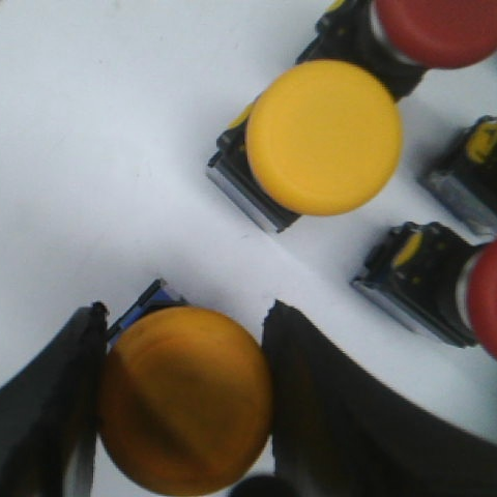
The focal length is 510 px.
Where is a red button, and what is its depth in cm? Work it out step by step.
Pixel: (490, 295)
Opposite edges: (490, 244), (490, 353)
Span in pixels = 353 − 244 = 109 px
True span ≈ 2.7 cm
Depth = focal length × true span ÷ span in pixels = 510 × 2.7 ÷ 109 = 12.6 cm
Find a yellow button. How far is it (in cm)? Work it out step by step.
Pixel: (324, 126)
Opposite edges: (245, 137), (401, 137)
Span in pixels = 401 − 245 = 156 px
True span ≈ 3.8 cm
Depth = focal length × true span ÷ span in pixels = 510 × 3.8 ÷ 156 = 12.4 cm
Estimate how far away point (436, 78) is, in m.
0.205
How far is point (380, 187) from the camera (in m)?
0.127
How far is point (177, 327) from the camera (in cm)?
11.0
